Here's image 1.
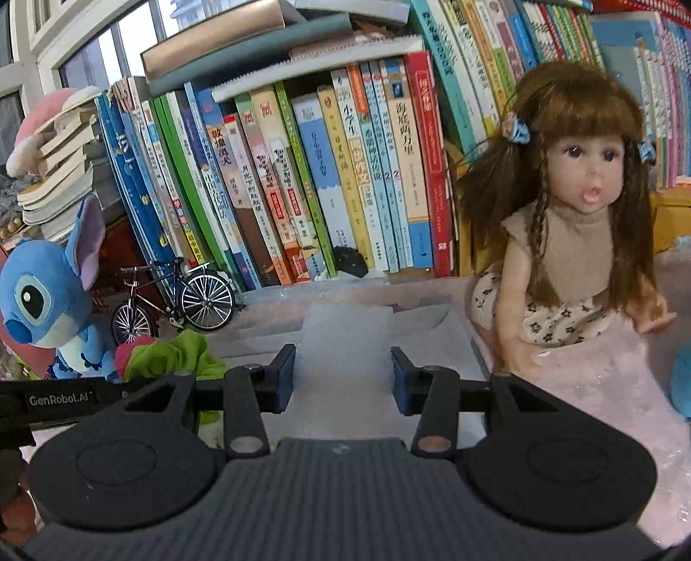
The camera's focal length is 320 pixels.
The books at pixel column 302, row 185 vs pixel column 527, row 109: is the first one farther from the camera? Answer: yes
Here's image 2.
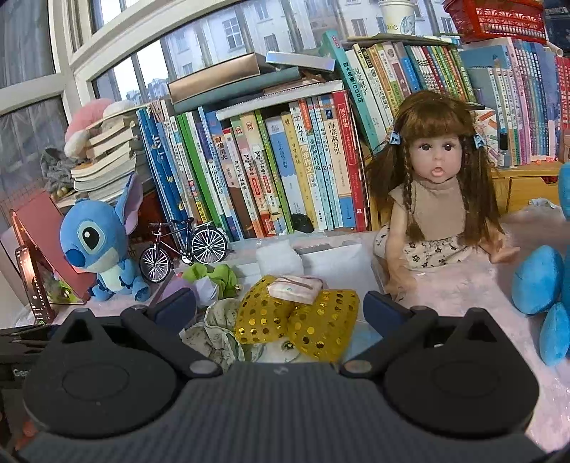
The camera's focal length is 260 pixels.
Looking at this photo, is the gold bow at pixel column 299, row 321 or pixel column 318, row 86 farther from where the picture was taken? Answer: pixel column 318, row 86
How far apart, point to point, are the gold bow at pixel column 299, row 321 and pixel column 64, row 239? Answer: 0.394 m
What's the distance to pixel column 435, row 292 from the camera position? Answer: 0.270 m
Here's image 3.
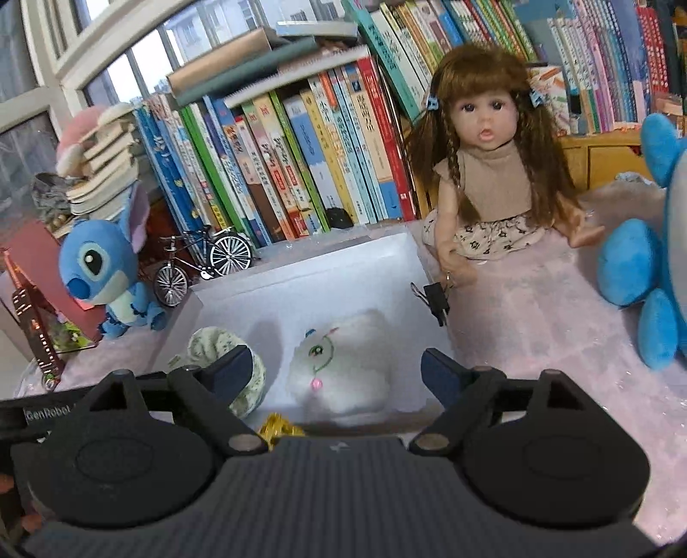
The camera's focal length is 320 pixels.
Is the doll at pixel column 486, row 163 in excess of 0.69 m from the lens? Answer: no
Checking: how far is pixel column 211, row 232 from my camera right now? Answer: 0.465 m
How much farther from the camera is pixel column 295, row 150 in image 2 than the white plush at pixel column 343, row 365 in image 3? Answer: 0.209 m
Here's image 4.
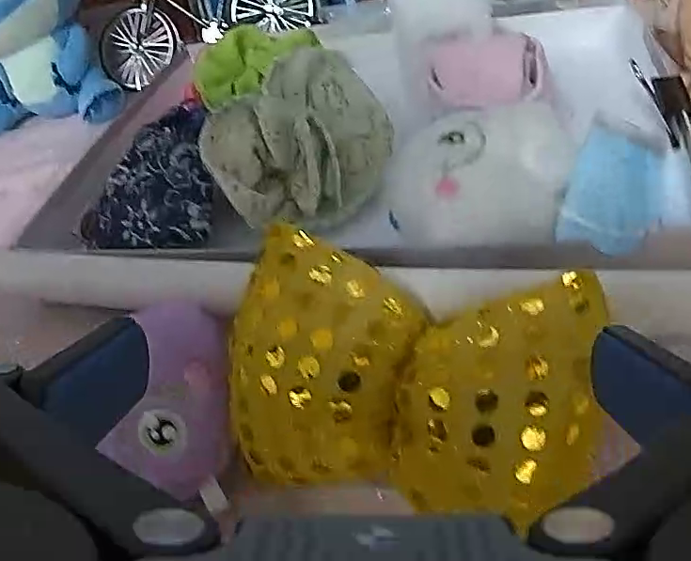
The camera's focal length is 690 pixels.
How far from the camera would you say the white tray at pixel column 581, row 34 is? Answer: 0.387 m
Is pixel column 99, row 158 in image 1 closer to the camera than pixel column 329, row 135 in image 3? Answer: yes
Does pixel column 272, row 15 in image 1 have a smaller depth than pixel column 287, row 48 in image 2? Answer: yes
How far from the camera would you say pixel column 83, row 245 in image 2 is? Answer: 0.326 m
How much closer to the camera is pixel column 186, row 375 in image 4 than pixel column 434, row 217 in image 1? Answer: 0.080 m
